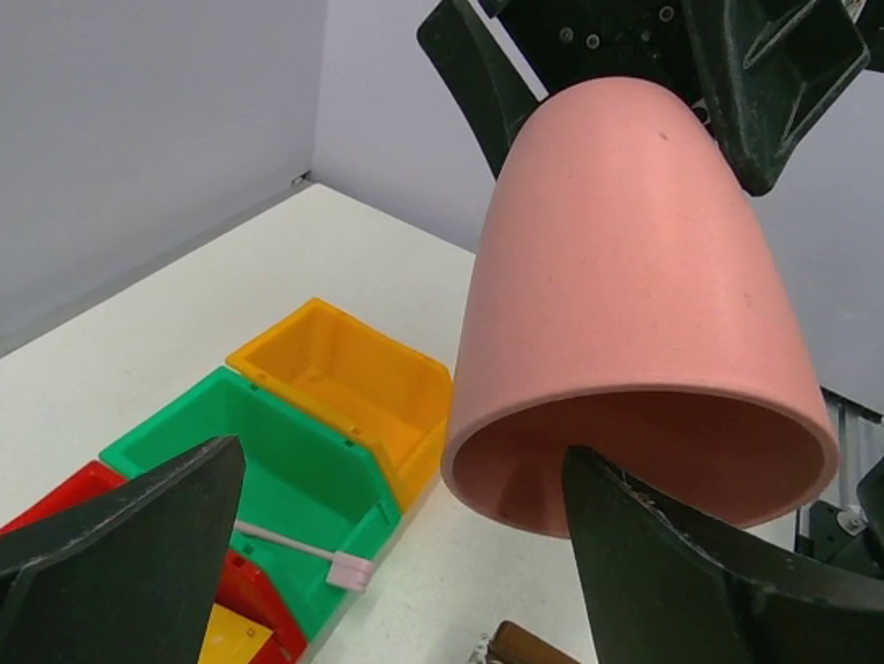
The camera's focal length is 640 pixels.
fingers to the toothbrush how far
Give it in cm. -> 29.1 centimeters
